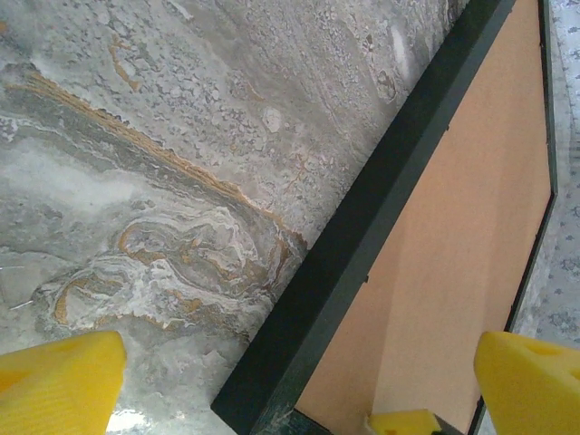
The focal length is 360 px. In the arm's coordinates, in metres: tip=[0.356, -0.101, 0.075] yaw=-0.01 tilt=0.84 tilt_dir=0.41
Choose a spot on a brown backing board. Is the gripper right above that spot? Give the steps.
Brown backing board: pixel (448, 269)
Where the gripper would land: (184, 294)
Offset right in the image: about 0.206 m
Offset up in the image: about -0.030 m (measured in the arm's xy plane; from this camera angle, the point appears above the landing spot)
Image right, in the arm's axes = (cos(yaw), sin(yaw)) = (cos(-0.01), sin(-0.01)) = (1.000, -0.010)
Image up, in the arm's axes = (-sin(yaw), cos(yaw)) = (0.010, 1.000)
Move = offset right * image right + offset up * image up = 0.206 * (1.000, -0.010) + (-0.030) * (0.010, 1.000) = (0.206, -0.032) m
New position = tip + move = (0.356, -0.101) + (0.206, -0.032) = (0.562, -0.133) m
Length of the move = sqrt(0.206^2 + (-0.032)^2) = 0.208 m
Lined up (within 0.02 m)? 0.208 >= 0.02, so no
